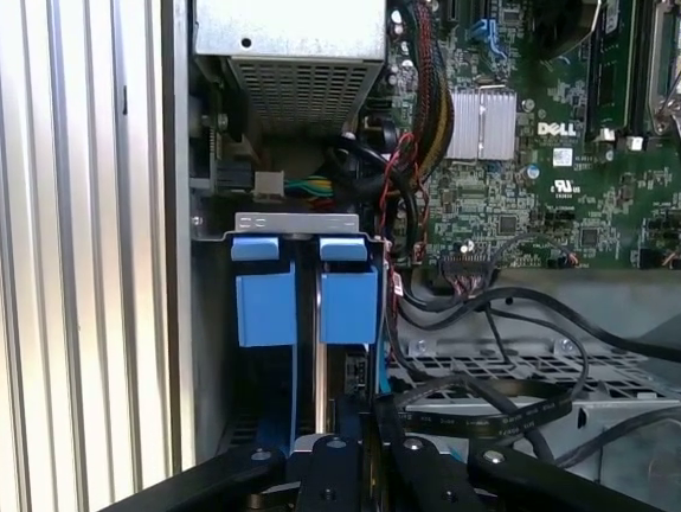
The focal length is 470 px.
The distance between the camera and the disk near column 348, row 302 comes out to 17.0 centimeters.
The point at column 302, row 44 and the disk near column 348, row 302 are 8.9 centimeters apart.
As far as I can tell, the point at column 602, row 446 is 23.2 centimeters from the camera.
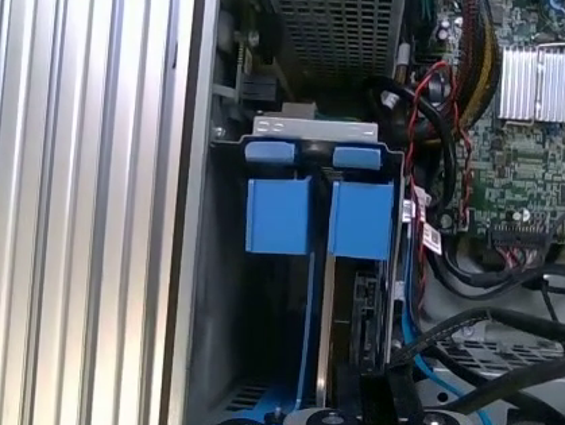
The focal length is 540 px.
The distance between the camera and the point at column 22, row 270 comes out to 36.9 centimeters.
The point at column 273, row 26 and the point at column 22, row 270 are 25.1 centimeters apart.
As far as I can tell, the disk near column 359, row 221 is 18.3 centimeters from the camera.
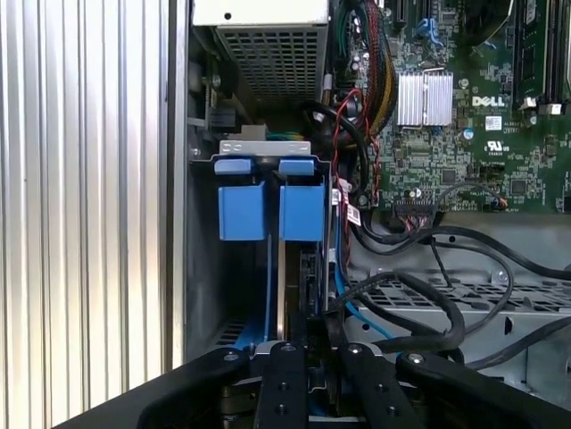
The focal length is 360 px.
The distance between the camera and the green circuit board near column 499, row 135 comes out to 29.5 centimeters.
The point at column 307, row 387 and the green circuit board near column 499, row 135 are 29.5 centimeters apart.
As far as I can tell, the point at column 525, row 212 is 29.7 centimeters from the camera.
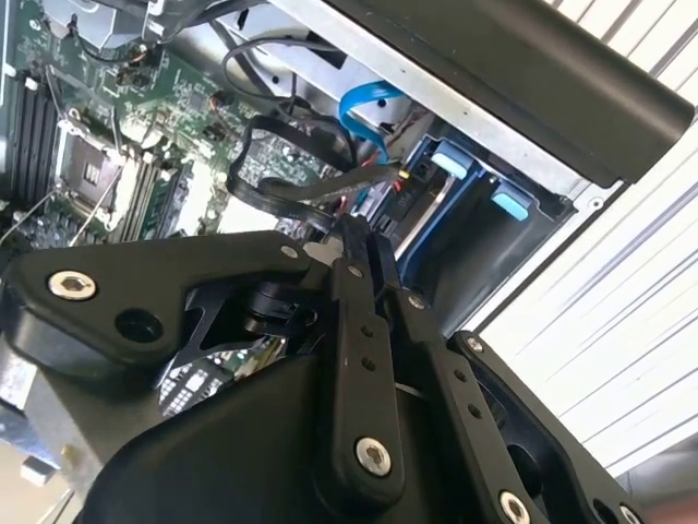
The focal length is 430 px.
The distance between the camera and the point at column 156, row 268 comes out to 8.3 centimeters.
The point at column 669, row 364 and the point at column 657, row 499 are 34.5 centimeters apart.
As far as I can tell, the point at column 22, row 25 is 35.7 centimeters from the camera.
